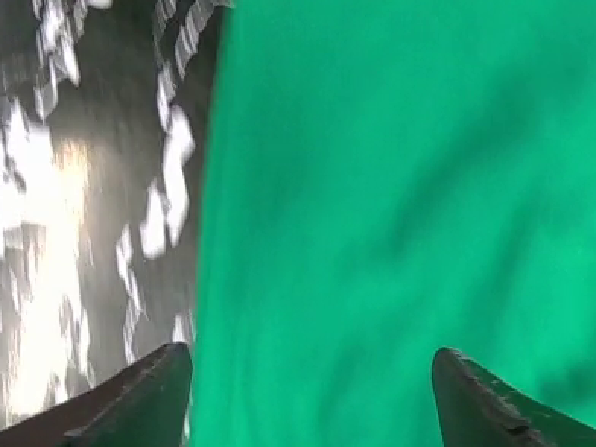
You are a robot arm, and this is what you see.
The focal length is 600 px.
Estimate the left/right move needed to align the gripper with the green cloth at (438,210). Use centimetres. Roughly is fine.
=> 5 cm to the right
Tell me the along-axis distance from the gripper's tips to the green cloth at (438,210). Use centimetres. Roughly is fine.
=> 11 cm
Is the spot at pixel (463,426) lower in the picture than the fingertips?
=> yes
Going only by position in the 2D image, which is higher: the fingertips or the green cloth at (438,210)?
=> the green cloth at (438,210)
